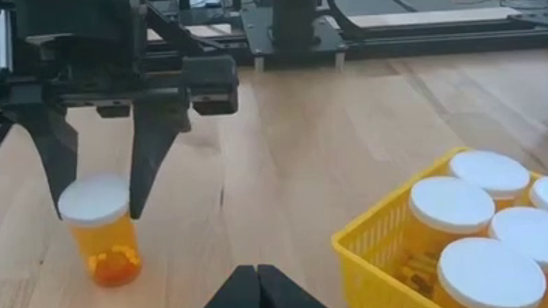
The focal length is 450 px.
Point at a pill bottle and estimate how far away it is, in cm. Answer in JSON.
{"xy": [94, 200], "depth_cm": 28.4}
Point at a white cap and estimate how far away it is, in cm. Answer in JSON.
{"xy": [493, 279], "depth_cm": 21.3}
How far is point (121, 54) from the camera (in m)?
0.274
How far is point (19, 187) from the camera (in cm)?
41.4
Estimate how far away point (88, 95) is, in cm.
29.4
